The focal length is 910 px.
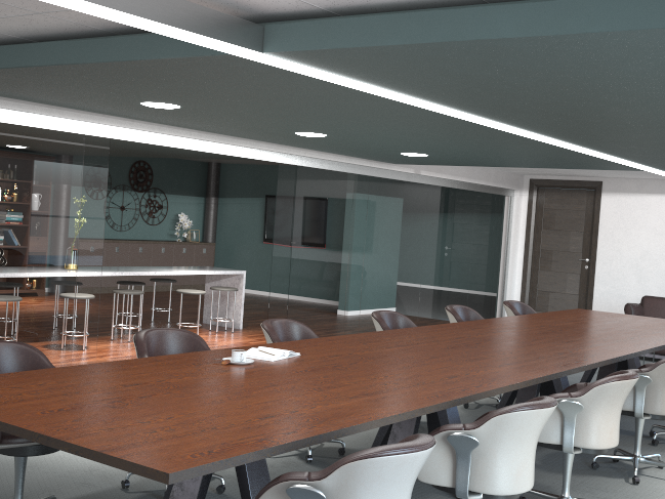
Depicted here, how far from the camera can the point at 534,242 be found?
12744mm

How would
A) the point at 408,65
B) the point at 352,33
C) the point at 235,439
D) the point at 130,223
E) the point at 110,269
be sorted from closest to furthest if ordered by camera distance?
the point at 235,439 < the point at 352,33 < the point at 408,65 < the point at 110,269 < the point at 130,223

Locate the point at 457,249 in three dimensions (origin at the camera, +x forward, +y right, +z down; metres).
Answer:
(11.52, 1.59, 0.00)

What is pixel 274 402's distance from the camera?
132 inches

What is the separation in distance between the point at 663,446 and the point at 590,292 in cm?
616

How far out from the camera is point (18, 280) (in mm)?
6279

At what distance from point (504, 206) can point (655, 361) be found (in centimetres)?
306

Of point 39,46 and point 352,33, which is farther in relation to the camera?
point 39,46

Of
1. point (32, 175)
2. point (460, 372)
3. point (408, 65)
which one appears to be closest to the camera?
point (408, 65)

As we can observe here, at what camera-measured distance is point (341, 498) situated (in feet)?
8.57

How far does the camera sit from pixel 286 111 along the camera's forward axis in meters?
5.58

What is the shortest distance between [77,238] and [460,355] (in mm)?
3160

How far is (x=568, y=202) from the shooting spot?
12.5 metres

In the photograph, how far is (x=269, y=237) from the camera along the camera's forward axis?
1535 centimetres

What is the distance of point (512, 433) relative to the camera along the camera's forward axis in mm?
3395

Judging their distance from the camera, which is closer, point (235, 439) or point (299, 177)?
point (235, 439)

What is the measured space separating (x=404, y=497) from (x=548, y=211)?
10.4 metres

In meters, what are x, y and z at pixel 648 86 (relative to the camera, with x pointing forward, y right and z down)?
(3.75, 1.30, -0.67)

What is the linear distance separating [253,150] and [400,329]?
2.88 m

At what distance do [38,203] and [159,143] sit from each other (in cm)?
121

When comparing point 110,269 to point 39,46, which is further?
point 110,269

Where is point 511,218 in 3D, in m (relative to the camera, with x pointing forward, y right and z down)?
(12.74, 2.52, -0.43)

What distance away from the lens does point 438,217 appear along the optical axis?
36.2 feet
